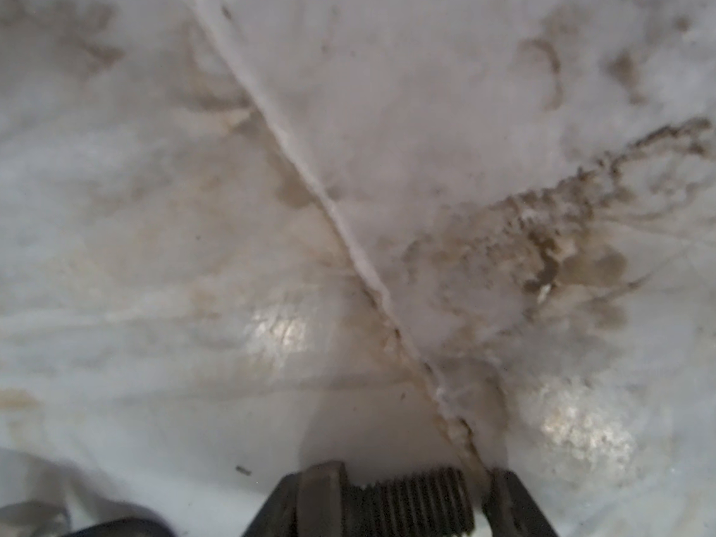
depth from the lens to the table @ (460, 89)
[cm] The table @ (460, 89) sits about 7.3 cm away.
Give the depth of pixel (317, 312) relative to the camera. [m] I'd estimate 0.090 m.
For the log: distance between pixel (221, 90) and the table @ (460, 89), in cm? 4.3 cm
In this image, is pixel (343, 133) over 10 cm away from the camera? no
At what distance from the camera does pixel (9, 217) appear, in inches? Approximately 3.7 in.
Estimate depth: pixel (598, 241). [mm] 76 mm or so.
